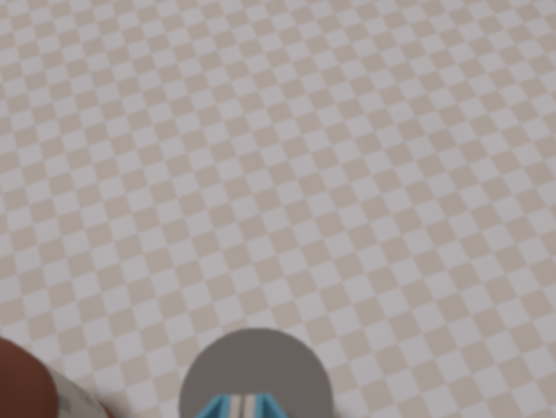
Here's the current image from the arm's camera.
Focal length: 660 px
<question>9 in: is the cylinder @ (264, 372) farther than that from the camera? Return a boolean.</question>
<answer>false</answer>
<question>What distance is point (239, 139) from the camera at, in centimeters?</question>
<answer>30.4</answer>
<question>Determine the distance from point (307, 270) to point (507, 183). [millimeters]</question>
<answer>96</answer>
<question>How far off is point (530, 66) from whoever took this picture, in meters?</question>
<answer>0.315</answer>
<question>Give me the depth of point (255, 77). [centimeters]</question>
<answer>32.0</answer>
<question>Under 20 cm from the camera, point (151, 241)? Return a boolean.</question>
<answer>false</answer>
